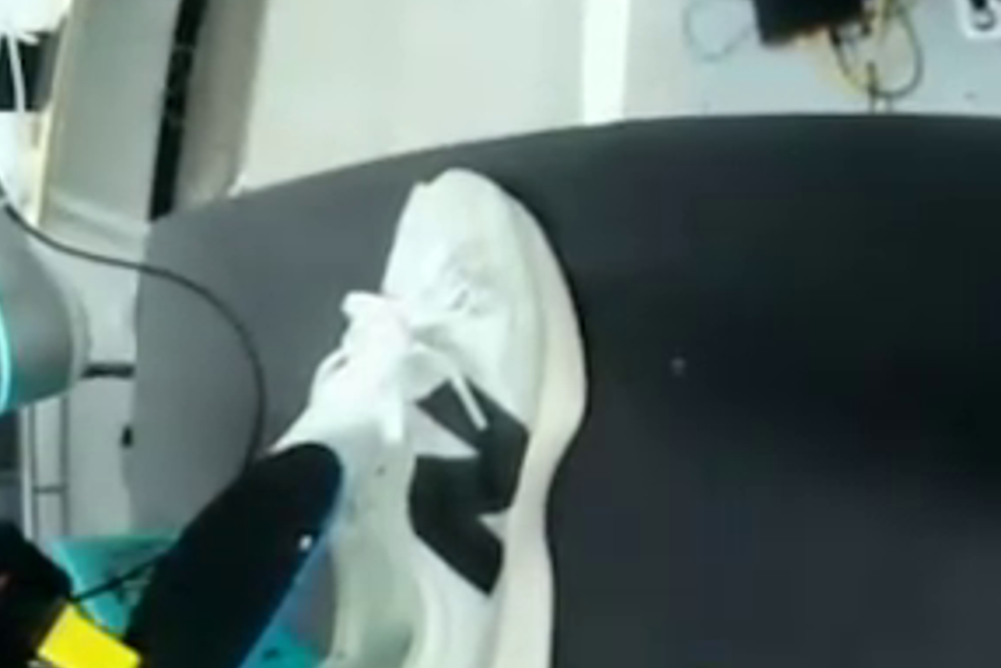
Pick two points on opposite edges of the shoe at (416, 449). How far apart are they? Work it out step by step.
Physical size: about 13.0 cm
Endpoints: (289, 432), (553, 468)
Apparent size = sqrt((553 - 289)^2 + (468 - 432)^2) = 266 px
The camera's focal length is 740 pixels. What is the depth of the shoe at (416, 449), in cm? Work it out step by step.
Distance = focal length * physical size / apparent size = 740 * 13.0 / 266 = 36.2 cm
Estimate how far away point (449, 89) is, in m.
1.642
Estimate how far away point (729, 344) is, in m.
0.297
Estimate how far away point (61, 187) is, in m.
2.898
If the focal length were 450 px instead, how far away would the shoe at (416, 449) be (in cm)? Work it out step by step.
Distance = focal length * physical size / apparent size = 450 * 13.0 / 266 = 22.0 cm
